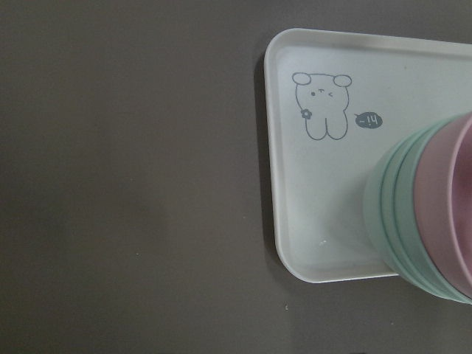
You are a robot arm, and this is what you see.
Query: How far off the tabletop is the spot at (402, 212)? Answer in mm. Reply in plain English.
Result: Measured up from the tabletop, the spot at (402, 212) is at 77 millimeters.
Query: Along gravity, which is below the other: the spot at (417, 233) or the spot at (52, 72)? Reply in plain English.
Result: Of the spot at (417, 233) and the spot at (52, 72), the spot at (52, 72) is lower.
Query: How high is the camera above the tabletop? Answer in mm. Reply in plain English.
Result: The lens's height over the tabletop is 276 millimeters.
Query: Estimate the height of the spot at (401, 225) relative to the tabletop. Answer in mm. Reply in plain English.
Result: Relative to the tabletop, the height of the spot at (401, 225) is 74 millimeters.
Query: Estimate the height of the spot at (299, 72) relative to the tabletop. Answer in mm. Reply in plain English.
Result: Relative to the tabletop, the height of the spot at (299, 72) is 0 millimeters.
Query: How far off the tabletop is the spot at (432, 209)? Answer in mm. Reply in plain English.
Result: The spot at (432, 209) is 103 millimeters above the tabletop.
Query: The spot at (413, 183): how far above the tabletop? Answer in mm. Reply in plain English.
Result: The spot at (413, 183) is 89 millimeters above the tabletop.
